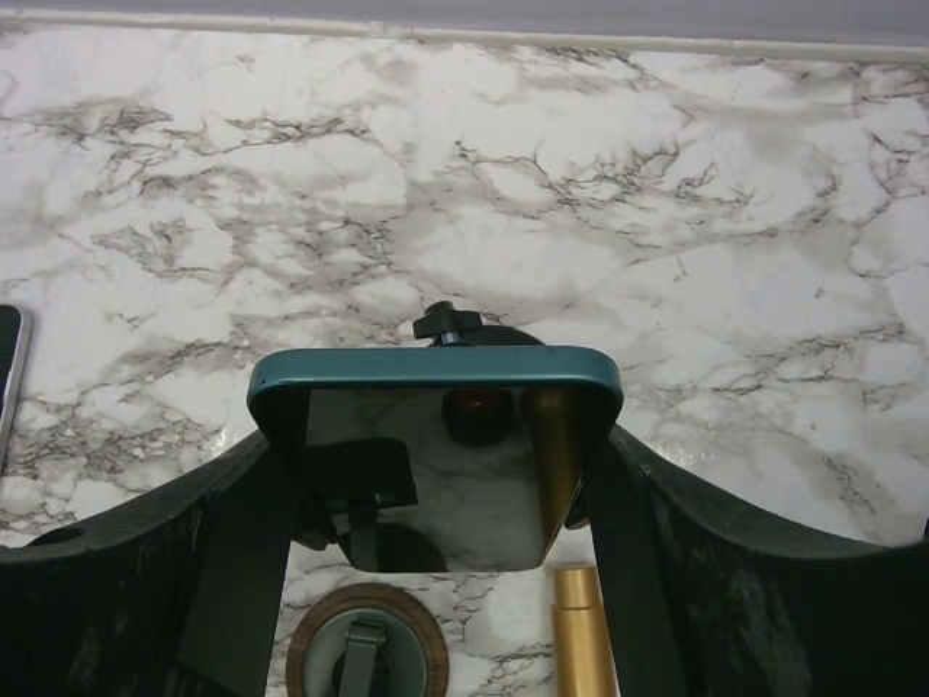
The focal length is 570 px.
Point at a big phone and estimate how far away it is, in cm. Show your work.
Pixel: (466, 446)
Endpoints: (291, 461), (592, 457)
Size in pixels = √((592 - 291)² + (461 - 457)²) = 301 px
Actual size ≈ 6.6 cm
Distance from the camera = focal length × actual size / size in pixels = 570 × 6.6 / 301 = 12.5 cm
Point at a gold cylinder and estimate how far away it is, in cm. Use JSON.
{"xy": [585, 674], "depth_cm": 29.7}
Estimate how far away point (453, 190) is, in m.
0.381
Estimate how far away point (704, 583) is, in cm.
7.1
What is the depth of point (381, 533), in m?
0.163
